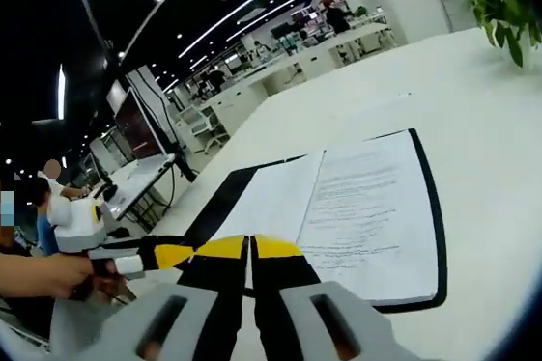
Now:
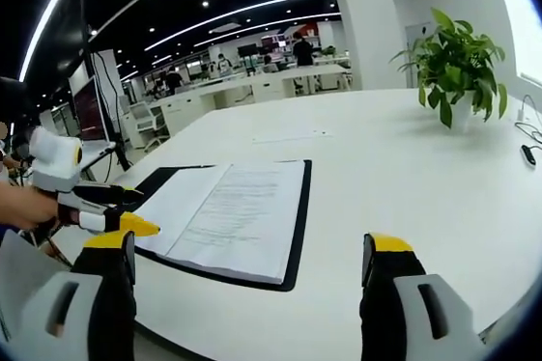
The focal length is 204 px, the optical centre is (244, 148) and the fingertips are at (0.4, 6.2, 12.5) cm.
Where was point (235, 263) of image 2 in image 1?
[379, 290]
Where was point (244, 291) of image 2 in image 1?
[393, 322]
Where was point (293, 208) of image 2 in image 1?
[423, 195]
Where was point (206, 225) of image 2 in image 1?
[322, 241]
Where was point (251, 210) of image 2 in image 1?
[375, 209]
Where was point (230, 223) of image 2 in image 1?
[353, 232]
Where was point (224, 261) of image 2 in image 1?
[364, 288]
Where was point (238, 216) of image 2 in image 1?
[360, 220]
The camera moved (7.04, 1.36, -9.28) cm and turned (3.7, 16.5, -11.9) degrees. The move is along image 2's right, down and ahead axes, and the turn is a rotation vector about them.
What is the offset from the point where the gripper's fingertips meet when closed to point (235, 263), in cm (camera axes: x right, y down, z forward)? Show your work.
In image 1: (379, 290)
Lens distortion: too large to triangulate
Estimated depth ≈ 24.3 cm
Right of the camera ≈ -1.2 cm
Down from the camera ≈ 15.5 cm
From the fingertips = (right, down, depth) - fingertips = (-1.2, 15.5, 24.3) - (0.4, 6.2, 12.5) = (-1.6, 9.3, 11.8) cm
Between the fingers? no
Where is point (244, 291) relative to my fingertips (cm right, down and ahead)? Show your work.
In image 1: (393, 322)
Lens distortion: too large to triangulate
Estimated depth ≈ 21.1 cm
Right of the camera ≈ 0.0 cm
Down from the camera ≈ 18.1 cm
From the fingertips = (right, down, depth) - fingertips = (0.0, 18.1, 21.1) - (0.4, 6.2, 12.5) = (-0.4, 11.9, 8.6) cm
Between the fingers? no
